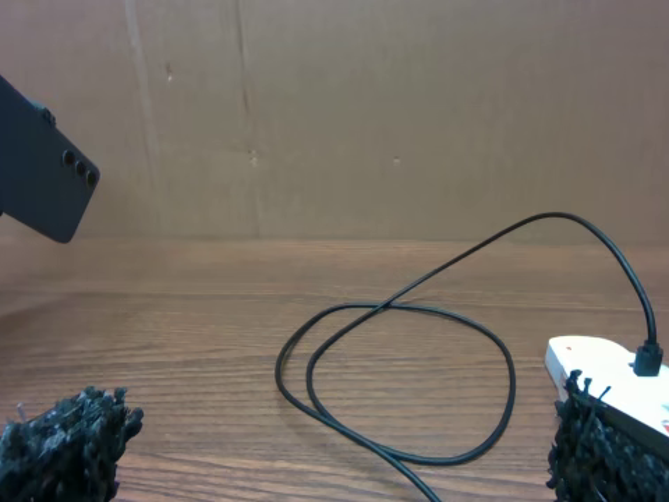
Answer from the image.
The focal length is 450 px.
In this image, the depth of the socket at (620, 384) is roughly 28 cm.
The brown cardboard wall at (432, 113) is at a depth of 57 cm.
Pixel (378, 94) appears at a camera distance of 57 cm.
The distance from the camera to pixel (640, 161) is 56 cm.
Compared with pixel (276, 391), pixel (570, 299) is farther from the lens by 11 cm.
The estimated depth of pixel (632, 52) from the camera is 51 cm.
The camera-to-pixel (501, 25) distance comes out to 52 cm.
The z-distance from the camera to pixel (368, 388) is 37 cm.
